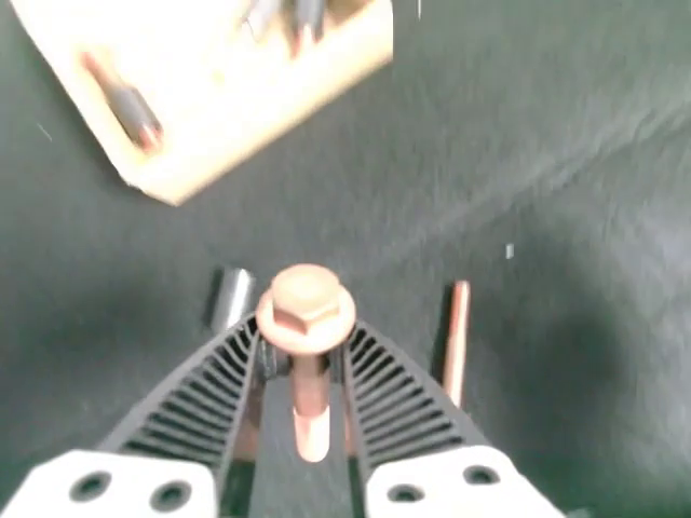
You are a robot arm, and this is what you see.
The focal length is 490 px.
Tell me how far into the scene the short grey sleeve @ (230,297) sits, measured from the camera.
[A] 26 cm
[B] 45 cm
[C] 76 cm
[A] 26 cm
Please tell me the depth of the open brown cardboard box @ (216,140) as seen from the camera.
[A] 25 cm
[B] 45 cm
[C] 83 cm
[A] 25 cm
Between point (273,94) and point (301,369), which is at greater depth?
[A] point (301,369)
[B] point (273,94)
[B] point (273,94)
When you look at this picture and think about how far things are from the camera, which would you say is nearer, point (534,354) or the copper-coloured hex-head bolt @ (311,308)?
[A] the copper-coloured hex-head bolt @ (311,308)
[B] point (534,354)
[A] the copper-coloured hex-head bolt @ (311,308)
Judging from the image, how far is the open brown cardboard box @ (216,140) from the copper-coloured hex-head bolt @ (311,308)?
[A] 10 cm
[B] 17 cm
[B] 17 cm
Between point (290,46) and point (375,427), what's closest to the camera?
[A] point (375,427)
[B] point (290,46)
[A] point (375,427)
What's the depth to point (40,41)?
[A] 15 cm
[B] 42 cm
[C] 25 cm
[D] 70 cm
[C] 25 cm
